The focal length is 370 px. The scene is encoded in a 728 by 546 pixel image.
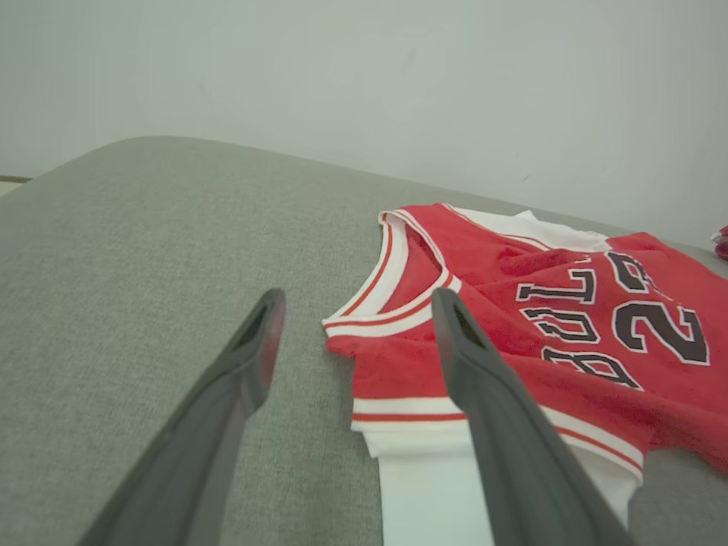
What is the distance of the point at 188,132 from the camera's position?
0.599 metres

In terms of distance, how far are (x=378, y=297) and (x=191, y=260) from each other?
12.8 cm

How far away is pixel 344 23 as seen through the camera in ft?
1.722

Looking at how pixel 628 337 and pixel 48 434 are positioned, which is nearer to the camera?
pixel 48 434

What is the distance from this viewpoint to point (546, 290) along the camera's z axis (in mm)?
259

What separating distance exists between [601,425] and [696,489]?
0.224 ft

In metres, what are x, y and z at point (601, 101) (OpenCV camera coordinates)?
(0.383, -0.276, 0.587)

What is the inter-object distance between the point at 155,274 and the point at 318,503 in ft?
0.541

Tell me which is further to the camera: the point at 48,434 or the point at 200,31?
the point at 200,31

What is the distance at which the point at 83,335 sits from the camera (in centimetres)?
18.7

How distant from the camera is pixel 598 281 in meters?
0.265

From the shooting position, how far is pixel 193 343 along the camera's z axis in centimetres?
19.7

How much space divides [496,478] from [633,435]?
0.595 ft

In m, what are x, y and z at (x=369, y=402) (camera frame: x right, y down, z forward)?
(0.002, 0.060, 0.173)

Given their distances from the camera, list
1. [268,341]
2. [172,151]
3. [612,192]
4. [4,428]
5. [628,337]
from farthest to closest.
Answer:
1. [612,192]
2. [172,151]
3. [628,337]
4. [4,428]
5. [268,341]

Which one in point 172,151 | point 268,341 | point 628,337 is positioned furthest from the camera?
point 172,151

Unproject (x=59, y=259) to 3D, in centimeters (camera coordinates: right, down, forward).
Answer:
(-19.5, -0.8, 22.5)

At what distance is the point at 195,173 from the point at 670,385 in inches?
16.68

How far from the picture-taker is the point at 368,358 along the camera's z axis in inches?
7.15

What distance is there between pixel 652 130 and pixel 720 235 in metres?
0.206

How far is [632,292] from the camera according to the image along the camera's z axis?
0.876 feet

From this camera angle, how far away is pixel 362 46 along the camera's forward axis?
54.1 cm

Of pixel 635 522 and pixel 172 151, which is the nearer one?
pixel 635 522
